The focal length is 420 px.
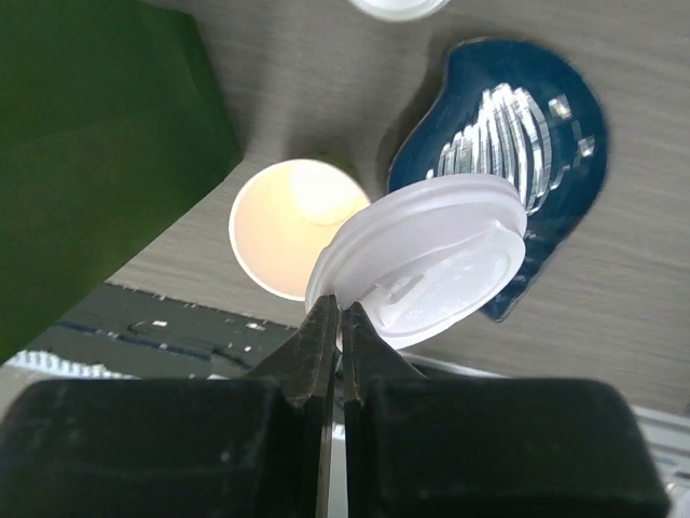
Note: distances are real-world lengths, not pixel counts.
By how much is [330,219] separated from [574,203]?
0.620 feet

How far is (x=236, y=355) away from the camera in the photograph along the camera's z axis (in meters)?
0.42

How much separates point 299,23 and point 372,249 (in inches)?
9.19

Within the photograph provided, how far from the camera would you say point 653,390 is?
1.370ft

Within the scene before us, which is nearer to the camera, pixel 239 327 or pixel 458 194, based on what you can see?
pixel 458 194

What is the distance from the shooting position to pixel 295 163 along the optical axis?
226mm

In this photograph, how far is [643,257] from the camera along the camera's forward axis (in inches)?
14.20

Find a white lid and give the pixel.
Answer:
(426,260)

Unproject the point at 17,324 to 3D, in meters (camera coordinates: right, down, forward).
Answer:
(-0.100, 0.020, 0.127)

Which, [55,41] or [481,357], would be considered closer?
[55,41]

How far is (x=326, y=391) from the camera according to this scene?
73mm

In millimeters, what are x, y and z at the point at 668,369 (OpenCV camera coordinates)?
(314, 108, 406)

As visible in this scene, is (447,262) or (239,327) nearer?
(447,262)

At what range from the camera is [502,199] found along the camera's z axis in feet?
0.48

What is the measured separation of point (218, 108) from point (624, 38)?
0.29 m

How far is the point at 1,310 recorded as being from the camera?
4.91 inches

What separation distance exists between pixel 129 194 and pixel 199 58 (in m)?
0.15

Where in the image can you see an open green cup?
[297, 222]

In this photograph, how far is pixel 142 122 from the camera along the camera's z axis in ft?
0.73
